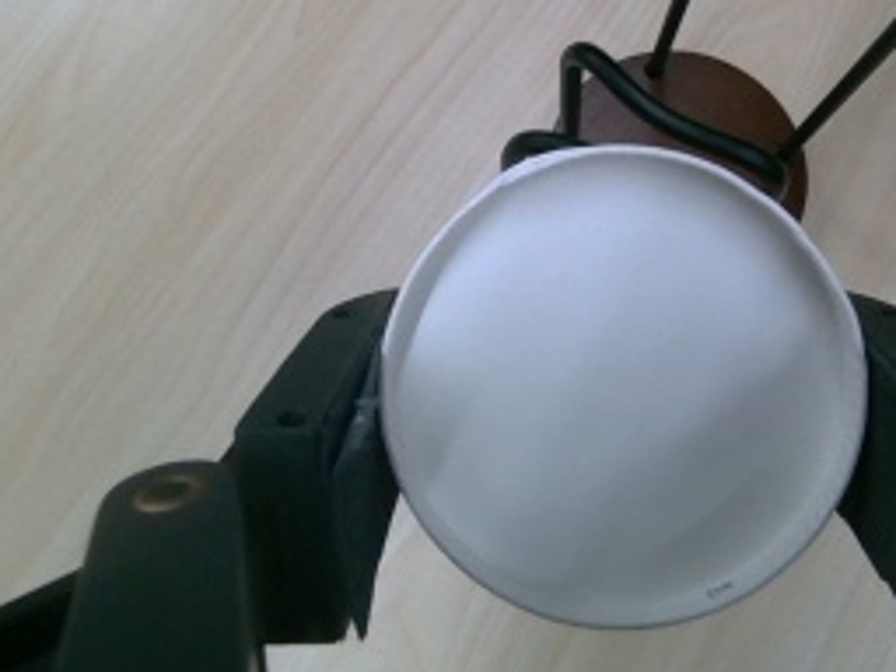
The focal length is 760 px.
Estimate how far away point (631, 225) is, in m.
0.084
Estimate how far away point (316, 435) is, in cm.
7.0
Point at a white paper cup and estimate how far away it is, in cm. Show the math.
Position in the image: (624, 358)
Edges: (454, 559), (790, 222)
Span in the image = √((790 - 454)² + (559 - 222)²) = 476 px
Actual span ≈ 5.3 cm
Depth = focal length · actual span / span in the image = 760 · 5.3 / 476 = 8.5 cm
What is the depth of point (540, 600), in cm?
8.4
